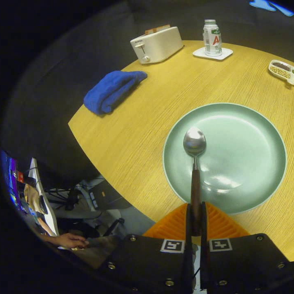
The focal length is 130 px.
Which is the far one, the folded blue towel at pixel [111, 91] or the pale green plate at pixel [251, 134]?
folded blue towel
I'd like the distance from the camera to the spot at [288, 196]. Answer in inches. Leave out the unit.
4.2
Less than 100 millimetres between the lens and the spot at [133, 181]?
no
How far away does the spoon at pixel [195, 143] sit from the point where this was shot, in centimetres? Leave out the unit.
21.0
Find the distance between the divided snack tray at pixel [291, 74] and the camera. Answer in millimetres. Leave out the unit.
159
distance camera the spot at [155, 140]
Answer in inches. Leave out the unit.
10.8
